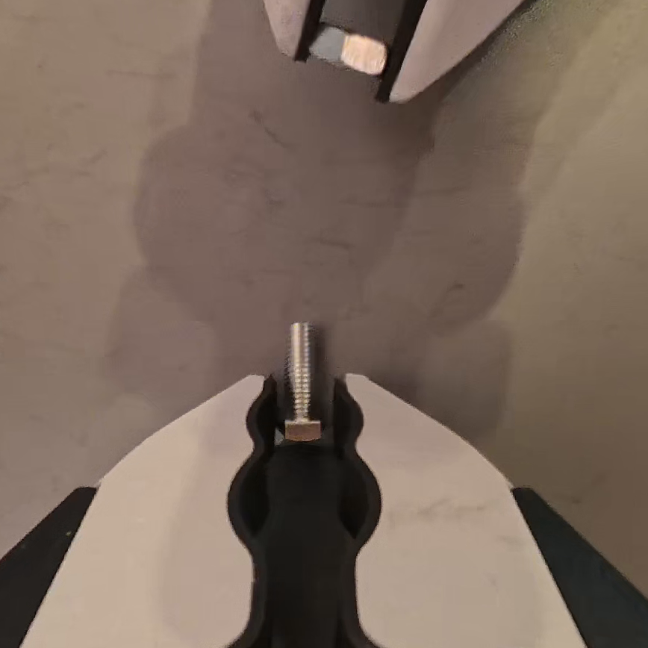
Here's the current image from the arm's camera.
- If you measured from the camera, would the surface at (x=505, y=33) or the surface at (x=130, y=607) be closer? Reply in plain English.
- That's the surface at (x=130, y=607).
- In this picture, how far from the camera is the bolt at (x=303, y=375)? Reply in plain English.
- 13.9 centimeters.
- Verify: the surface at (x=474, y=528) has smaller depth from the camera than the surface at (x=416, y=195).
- yes
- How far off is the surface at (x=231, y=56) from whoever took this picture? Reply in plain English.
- Looks like 17.1 centimeters.
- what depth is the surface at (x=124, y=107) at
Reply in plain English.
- Its depth is about 16.4 centimeters.
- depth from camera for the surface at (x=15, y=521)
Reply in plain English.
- Looks like 13.0 centimeters.
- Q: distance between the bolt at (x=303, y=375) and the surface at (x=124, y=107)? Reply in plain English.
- ~8.3 centimeters
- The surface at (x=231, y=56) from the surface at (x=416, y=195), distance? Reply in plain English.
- approx 6.0 centimeters
